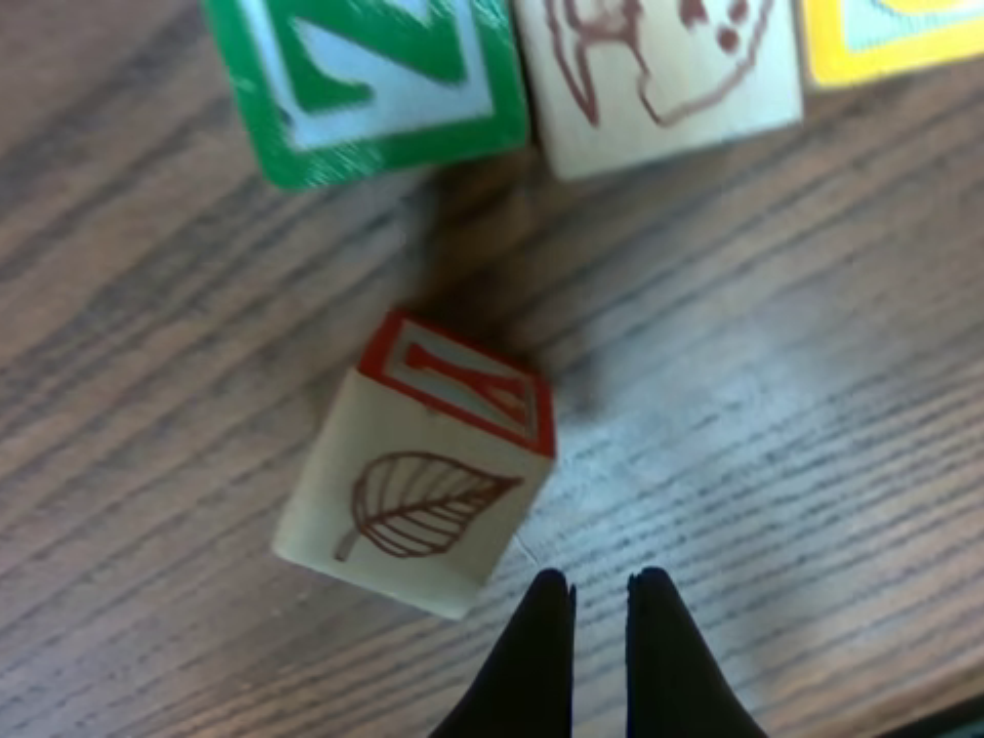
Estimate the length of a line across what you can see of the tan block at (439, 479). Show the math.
True size ≈ 2.8 cm
Edge pixels: (325, 426), (522, 518)
Size in the image = √((522 - 325)² + (518 - 426)²) = 217 px
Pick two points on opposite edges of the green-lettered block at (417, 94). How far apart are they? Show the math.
True size ≈ 3.0 cm
Edge pixels: (236, 94), (523, 94)
Size in the image = 523 - 236 = 287 px
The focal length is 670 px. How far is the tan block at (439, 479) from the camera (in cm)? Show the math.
Distance from the camera = focal length · true size / size in the image = 670 · 2.8 / 217 = 8.6 cm
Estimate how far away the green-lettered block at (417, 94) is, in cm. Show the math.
Distance from the camera = focal length · true size / size in the image = 670 · 3.0 / 287 = 7.0 cm
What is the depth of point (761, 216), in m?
0.11
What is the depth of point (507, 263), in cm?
10.9
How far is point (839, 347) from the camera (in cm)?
12.1
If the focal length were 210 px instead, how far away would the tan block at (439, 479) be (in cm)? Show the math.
Distance from the camera = focal length · true size / size in the image = 210 · 2.8 / 217 = 2.7 cm
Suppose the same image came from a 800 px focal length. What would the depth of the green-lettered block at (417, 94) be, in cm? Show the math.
Distance from the camera = focal length · true size / size in the image = 800 · 3.0 / 287 = 8.4 cm
